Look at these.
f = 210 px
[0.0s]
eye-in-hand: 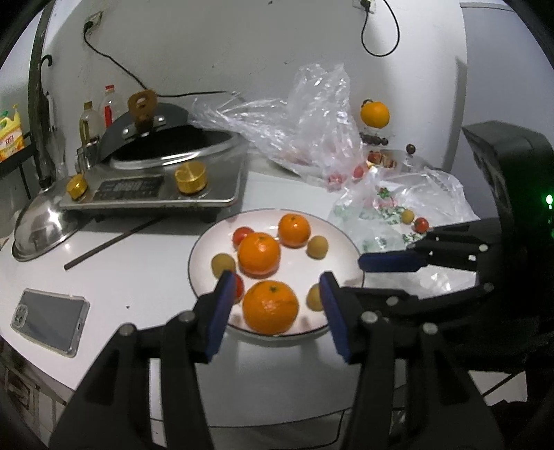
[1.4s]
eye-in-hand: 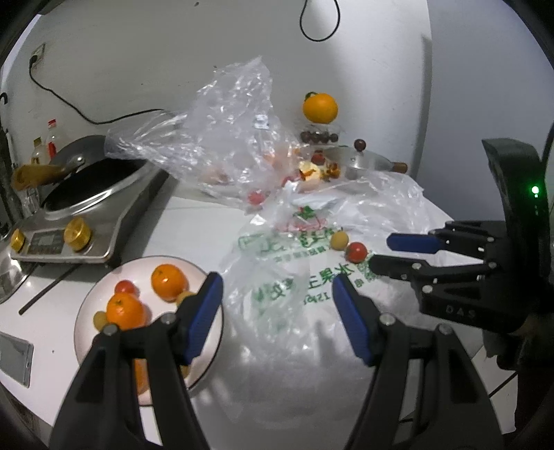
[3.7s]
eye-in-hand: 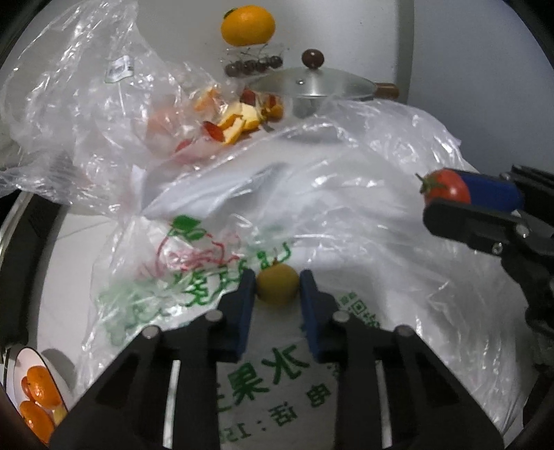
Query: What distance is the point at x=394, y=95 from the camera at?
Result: roughly 9.8 inches
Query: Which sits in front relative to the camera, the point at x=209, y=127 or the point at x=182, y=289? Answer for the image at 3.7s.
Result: the point at x=182, y=289
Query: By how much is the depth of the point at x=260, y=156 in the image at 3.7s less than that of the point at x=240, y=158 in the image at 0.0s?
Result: 7.6 inches
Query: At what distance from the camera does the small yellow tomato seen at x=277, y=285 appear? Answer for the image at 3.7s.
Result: roughly 4.4 inches
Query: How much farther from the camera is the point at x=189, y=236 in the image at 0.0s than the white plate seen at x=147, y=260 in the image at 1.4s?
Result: 2.2 inches
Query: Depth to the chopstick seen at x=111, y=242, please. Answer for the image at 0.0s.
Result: roughly 9.7 inches
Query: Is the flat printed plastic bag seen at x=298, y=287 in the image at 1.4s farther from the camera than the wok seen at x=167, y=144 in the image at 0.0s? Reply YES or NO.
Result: NO
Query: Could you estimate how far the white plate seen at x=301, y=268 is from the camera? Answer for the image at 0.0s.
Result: roughly 9.0 inches
